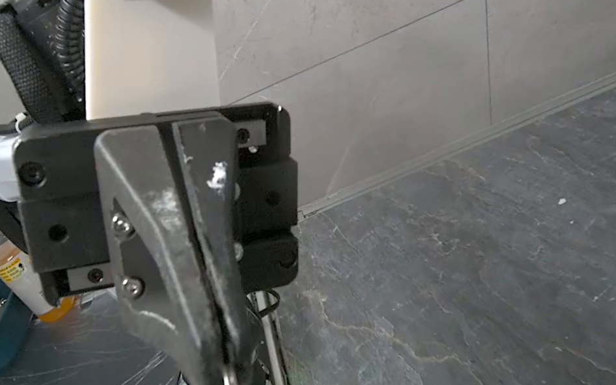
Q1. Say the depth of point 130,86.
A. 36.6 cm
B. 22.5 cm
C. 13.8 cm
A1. C. 13.8 cm

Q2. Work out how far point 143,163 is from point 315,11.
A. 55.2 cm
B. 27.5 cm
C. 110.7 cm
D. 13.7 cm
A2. A. 55.2 cm

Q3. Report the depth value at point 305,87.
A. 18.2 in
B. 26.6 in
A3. B. 26.6 in

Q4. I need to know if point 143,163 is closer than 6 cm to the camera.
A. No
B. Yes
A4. A. No

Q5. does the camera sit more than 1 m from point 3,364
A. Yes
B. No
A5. B. No

